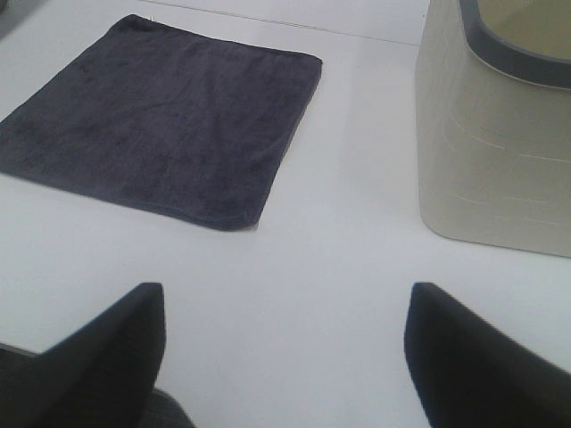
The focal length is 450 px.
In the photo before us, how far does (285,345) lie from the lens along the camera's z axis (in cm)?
36.7

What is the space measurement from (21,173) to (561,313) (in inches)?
21.46

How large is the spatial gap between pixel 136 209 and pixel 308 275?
18.8cm

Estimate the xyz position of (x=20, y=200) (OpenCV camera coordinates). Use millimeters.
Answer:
(-270, 2, 459)

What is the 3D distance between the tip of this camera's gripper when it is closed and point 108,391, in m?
0.049

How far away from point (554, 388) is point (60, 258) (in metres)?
0.427

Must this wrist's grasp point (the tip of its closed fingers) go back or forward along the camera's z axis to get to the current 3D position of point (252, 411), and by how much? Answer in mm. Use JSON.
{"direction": "forward", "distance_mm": 214}

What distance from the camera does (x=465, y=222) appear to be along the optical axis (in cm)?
41.2

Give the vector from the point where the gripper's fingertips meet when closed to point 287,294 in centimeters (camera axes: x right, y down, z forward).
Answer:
(0.2, 5.4, 27.7)

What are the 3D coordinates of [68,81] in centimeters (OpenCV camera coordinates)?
(-28.5, -15.4, 59.2)

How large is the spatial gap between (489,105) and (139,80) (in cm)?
44.6

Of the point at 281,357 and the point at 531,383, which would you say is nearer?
the point at 531,383

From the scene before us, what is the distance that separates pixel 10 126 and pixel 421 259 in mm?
488

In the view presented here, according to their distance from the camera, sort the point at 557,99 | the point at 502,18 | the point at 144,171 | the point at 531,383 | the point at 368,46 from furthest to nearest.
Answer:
the point at 368,46 > the point at 502,18 > the point at 144,171 > the point at 557,99 > the point at 531,383

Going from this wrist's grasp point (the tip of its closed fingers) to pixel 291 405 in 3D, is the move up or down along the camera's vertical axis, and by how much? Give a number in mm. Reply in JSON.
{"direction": "down", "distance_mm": 124}

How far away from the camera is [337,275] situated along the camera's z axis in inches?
16.20

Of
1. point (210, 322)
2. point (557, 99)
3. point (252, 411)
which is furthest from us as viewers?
point (210, 322)

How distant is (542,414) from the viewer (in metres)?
0.064

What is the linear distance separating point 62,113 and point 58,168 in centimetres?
9.6

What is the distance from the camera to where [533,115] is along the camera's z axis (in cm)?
30.9

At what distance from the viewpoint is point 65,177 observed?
1.576 ft

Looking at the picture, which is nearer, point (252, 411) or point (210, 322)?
point (252, 411)

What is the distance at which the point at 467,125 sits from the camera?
345 millimetres

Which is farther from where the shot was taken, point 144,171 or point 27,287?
point 144,171

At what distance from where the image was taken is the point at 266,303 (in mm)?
391

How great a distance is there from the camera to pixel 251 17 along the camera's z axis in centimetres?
71.8

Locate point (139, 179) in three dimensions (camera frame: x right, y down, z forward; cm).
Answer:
(-15.6, -2.0, 48.0)
